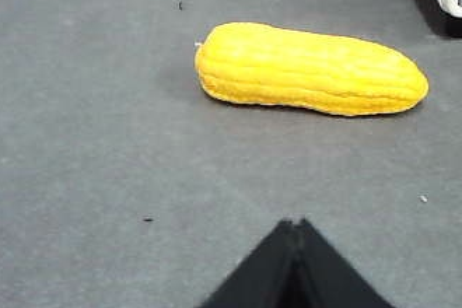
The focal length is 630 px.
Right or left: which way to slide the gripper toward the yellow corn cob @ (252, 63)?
Left
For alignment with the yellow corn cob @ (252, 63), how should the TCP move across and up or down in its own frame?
0.9 inches to the left / 1.1 inches down
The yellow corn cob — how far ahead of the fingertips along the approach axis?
About 9.4 inches
